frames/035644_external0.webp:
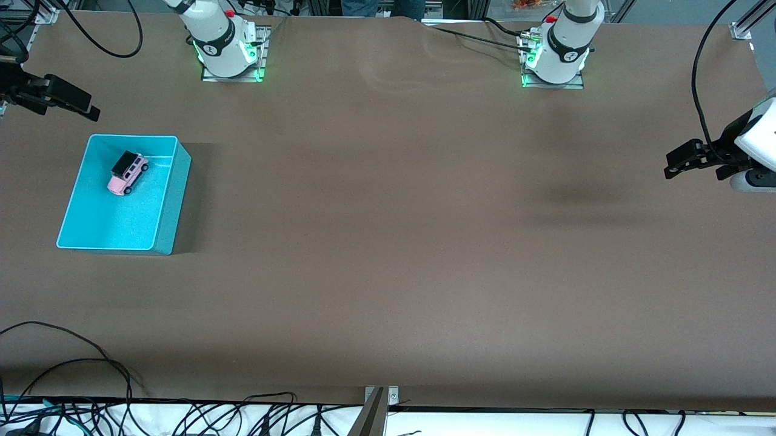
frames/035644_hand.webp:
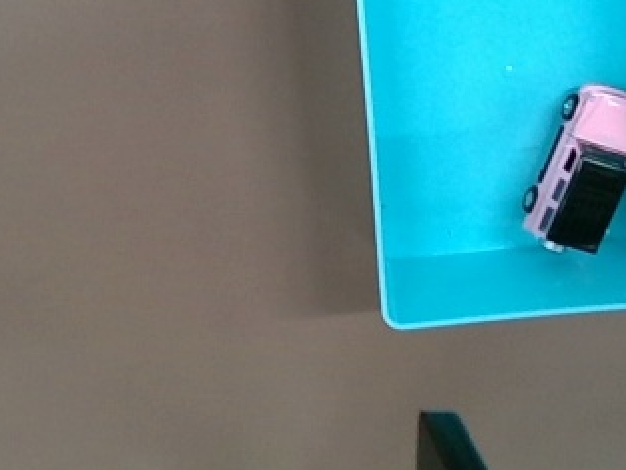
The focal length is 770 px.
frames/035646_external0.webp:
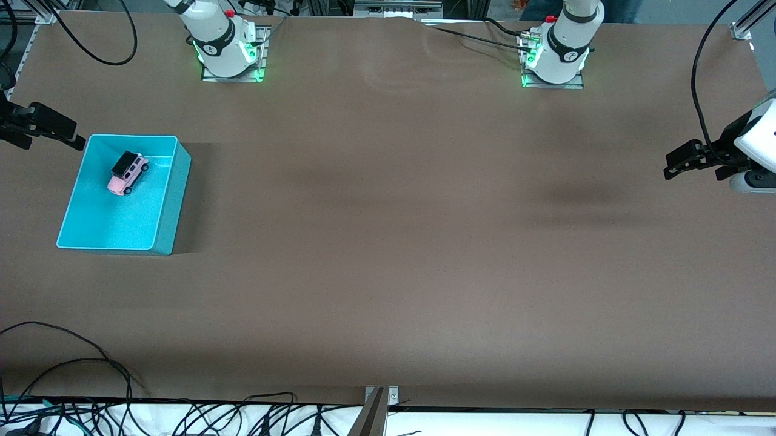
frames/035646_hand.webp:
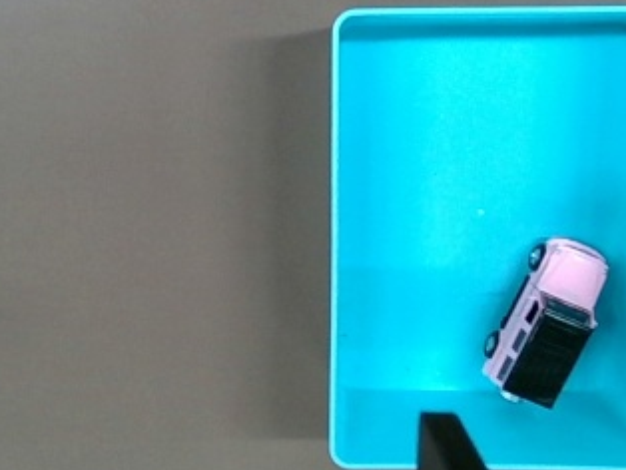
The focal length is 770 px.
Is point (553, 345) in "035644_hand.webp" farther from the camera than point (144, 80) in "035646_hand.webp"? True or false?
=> True.
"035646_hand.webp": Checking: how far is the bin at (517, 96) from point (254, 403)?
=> About 33.5 centimeters.
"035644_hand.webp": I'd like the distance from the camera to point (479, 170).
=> About 64.8 centimeters.
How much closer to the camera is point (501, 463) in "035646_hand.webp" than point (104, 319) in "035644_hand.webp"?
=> 10.7 centimeters.
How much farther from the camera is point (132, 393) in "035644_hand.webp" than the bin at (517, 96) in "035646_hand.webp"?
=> 10.0 centimeters.
